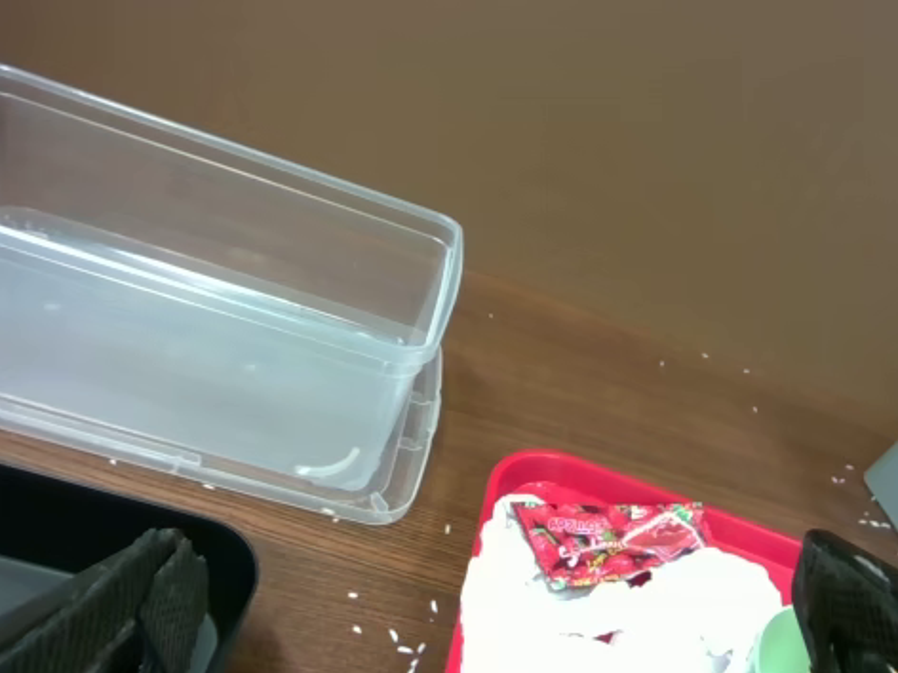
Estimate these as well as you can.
(1) If I'm looking through this camera, how far away is the red wrapper at x=598, y=542?
A) 63 centimeters
B) 119 centimeters
C) 18 centimeters
D) 33 centimeters
Solution: D
(2) If I'm looking through this camera, how far away is the red tray at x=556, y=476?
A) 79 centimeters
B) 38 centimeters
Solution: B
(3) If I'm looking through this camera, how far away is the black tray at x=0, y=525?
A) 23 centimeters
B) 45 centimeters
Solution: A
